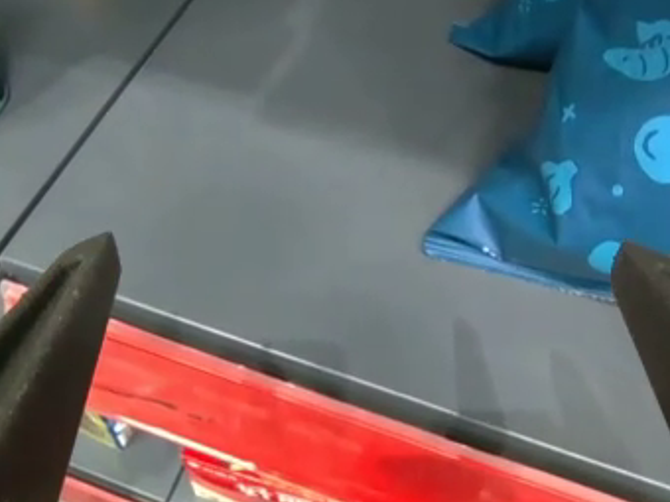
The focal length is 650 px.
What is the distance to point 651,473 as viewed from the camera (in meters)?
0.209

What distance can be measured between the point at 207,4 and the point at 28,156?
12.7cm

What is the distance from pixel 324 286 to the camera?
0.242m

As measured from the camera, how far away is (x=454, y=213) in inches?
9.92

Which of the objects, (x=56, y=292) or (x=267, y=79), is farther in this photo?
(x=267, y=79)

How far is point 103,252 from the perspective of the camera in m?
0.115

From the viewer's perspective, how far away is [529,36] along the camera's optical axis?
29.9 cm

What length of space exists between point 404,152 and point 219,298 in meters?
0.106

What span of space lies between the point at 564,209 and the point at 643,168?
0.090 ft

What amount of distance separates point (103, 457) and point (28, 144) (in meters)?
0.426

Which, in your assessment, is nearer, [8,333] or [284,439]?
[8,333]

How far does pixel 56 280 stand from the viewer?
0.104 metres

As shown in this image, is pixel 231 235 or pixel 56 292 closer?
pixel 56 292

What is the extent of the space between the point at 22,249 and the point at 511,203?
18.4 cm

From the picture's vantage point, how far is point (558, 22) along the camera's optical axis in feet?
0.923

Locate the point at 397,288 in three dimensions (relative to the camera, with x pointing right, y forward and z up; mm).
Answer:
(24, 243, -14)

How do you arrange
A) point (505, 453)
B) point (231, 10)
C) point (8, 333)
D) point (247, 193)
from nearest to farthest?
point (8, 333) → point (505, 453) → point (247, 193) → point (231, 10)

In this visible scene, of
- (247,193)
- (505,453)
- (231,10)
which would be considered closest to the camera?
(505,453)

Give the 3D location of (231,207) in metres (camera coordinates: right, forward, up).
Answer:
(-0.041, 0.261, 0.017)

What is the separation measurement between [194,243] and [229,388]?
0.060 meters

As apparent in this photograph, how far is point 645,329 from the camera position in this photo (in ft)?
0.367

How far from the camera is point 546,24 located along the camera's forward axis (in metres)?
0.288

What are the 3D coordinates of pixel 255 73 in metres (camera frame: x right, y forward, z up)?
(-0.037, 0.309, 0.084)
